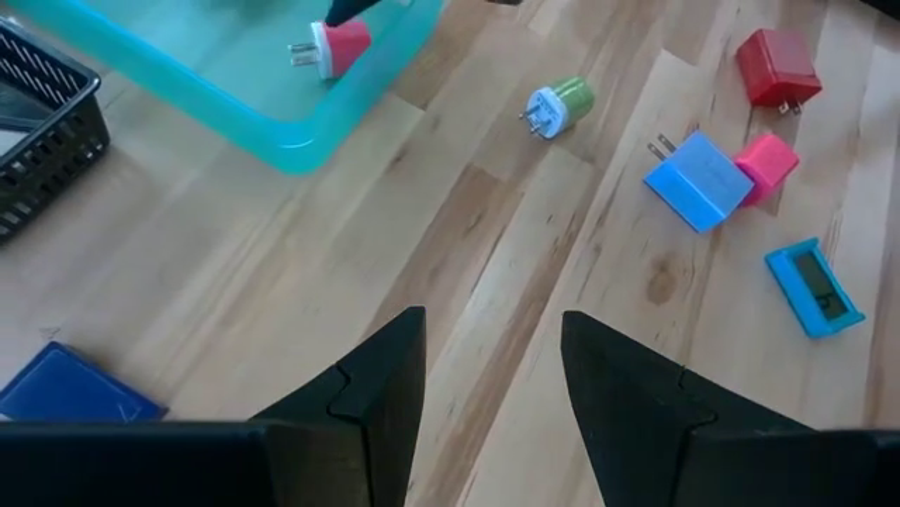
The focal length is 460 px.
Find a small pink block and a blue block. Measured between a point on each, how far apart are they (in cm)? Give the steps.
Small pink block: pixel (767, 161), depth ≈ 31.4 cm
Blue block: pixel (698, 180), depth ≈ 30.4 cm
Gap across the image ≈ 5.6 cm
Depth gap = 31.4 - 30.4 = 1.0 cm
Total distance = √(gap across the image² + depth gap²) = √(5.6² + 1.0²) = 5.7 cm
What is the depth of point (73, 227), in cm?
24.8
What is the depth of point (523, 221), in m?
0.301
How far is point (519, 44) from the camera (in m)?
0.354
